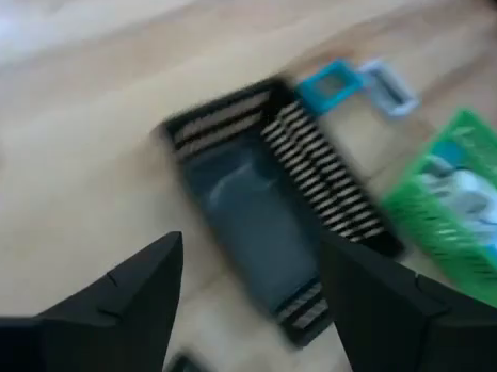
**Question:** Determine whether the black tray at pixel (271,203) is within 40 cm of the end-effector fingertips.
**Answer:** yes

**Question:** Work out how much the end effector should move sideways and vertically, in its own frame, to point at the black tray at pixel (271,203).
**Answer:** 2.9 cm right, 5.1 cm down

